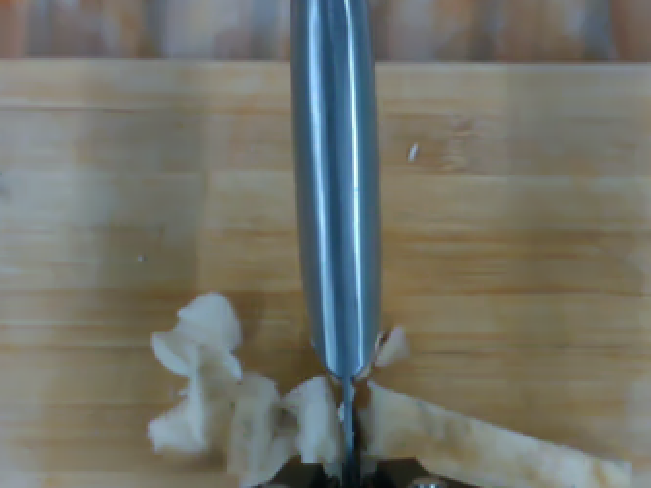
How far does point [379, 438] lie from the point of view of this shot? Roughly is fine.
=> 278 millimeters
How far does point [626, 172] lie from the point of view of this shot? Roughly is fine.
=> 296 millimeters
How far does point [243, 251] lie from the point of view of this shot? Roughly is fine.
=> 300 millimeters
